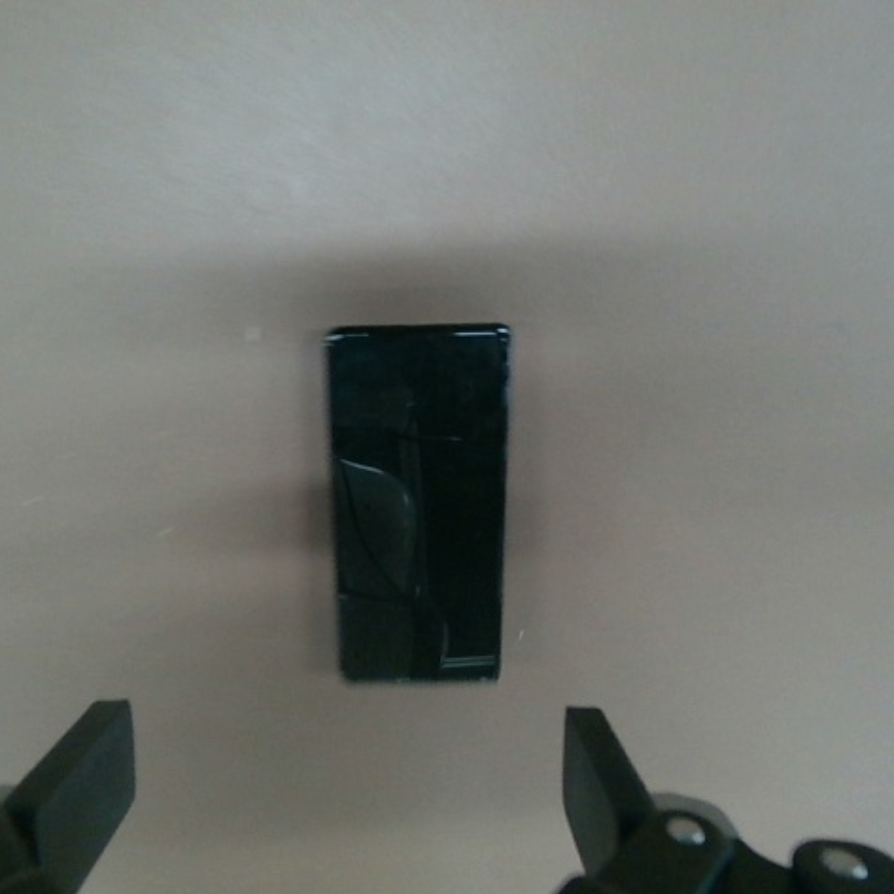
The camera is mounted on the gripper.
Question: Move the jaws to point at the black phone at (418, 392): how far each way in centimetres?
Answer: right 1.8; up 7.0

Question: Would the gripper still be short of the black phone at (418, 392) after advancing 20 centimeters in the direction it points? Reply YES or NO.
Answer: NO

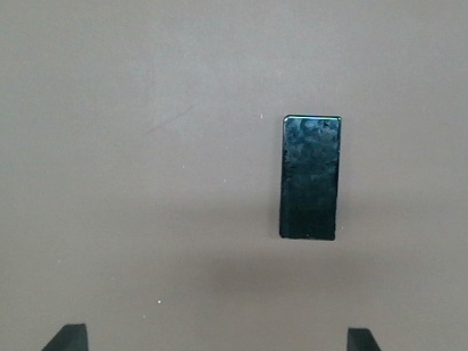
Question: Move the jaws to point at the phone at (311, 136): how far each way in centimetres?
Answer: right 9.1; up 6.5

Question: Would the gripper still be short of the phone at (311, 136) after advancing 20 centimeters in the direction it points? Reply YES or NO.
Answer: YES

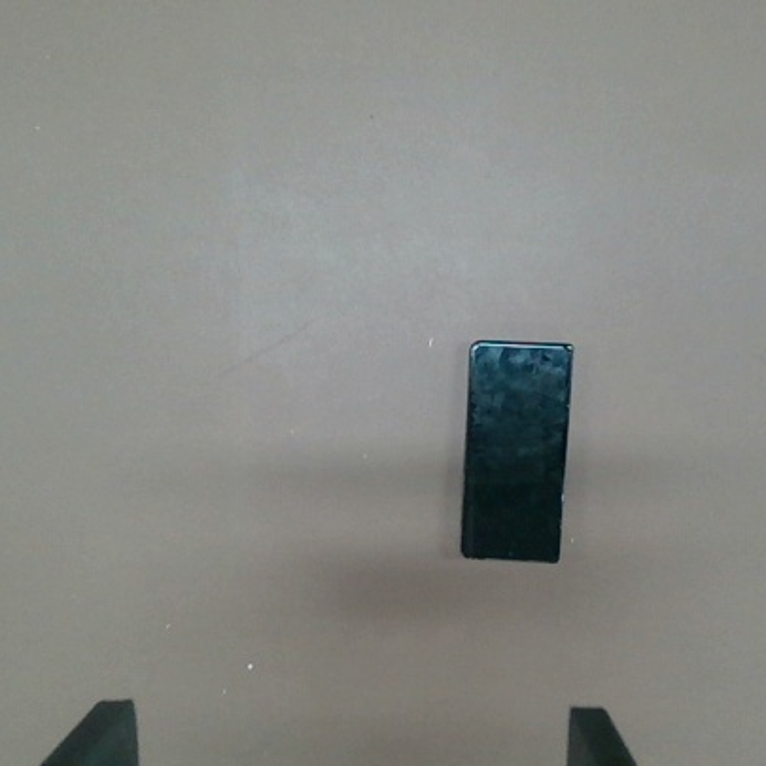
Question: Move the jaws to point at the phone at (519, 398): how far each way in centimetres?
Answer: right 9.3; up 6.0

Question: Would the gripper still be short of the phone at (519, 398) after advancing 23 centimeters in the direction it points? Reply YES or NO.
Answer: YES

